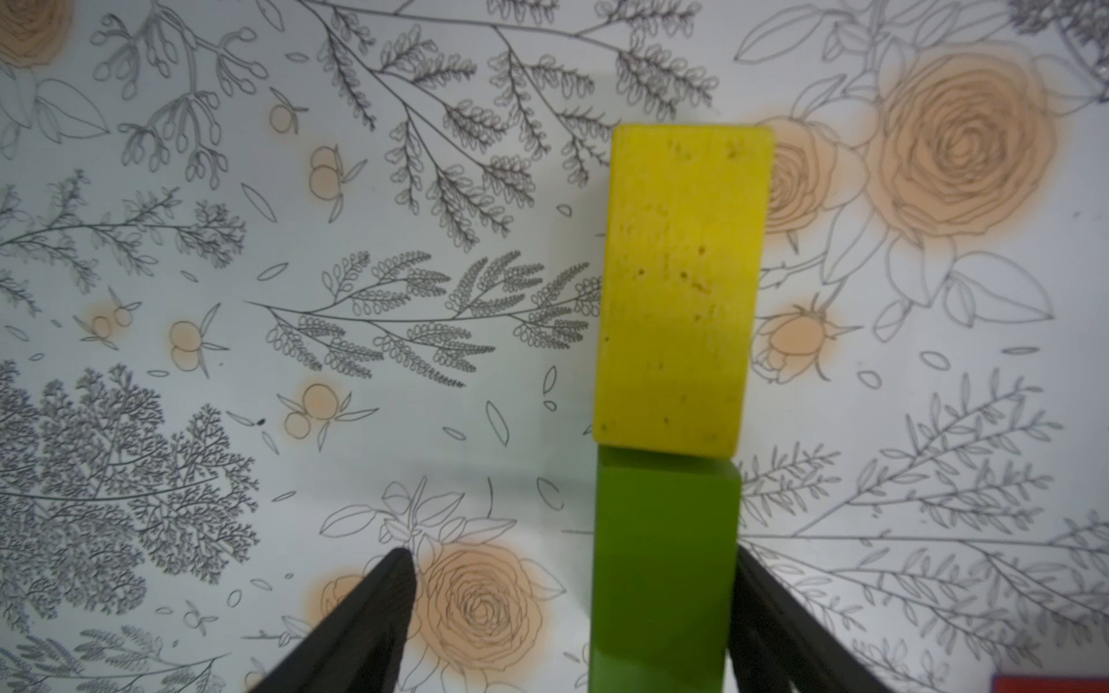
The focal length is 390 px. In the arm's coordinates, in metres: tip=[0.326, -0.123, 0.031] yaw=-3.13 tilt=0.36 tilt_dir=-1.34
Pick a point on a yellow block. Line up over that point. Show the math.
Yellow block: pixel (681, 287)
Spot straight below the gripper: (566, 518)
Error right in the image: about 0.024 m
Error up in the image: about 0.062 m
Image right, in the arm's axes = (cos(yaw), sin(yaw)) = (cos(-3.13), sin(-3.13)) = (-1.000, -0.012)
Image up, in the arm's axes = (-sin(yaw), cos(yaw)) = (0.012, -1.000)
Move = error right * image right + error up * image up = 0.024 * (-1.000, -0.012) + 0.062 * (0.012, -1.000) = (-0.023, -0.062) m
Target = tip + move = (0.326, -0.123) + (-0.023, -0.062) = (0.303, -0.185) m
Distance to move = sqrt((-0.023)^2 + (-0.062)^2) = 0.066 m
Lined up already (within 0.02 m)? 0.066 >= 0.02, so no
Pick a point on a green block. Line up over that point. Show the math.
Green block: pixel (663, 569)
Spot straight below the gripper: (566, 518)
Error right in the image: about 0.022 m
Error up in the image: about 0.007 m, ignoring height (the point only appears below the landing spot because of the viewpoint)
Image right, in the arm's axes = (cos(yaw), sin(yaw)) = (cos(-3.13), sin(-3.13)) = (-1.000, -0.012)
Image up, in the arm's axes = (-sin(yaw), cos(yaw)) = (0.012, -1.000)
Move = error right * image right + error up * image up = 0.022 * (-1.000, -0.012) + 0.007 * (0.012, -1.000) = (-0.022, -0.007) m
Target = tip + move = (0.326, -0.123) + (-0.022, -0.007) = (0.304, -0.130) m
Distance to move = sqrt((-0.022)^2 + (-0.007)^2) = 0.023 m
Lined up already (within 0.02 m)? 0.023 >= 0.02, so no
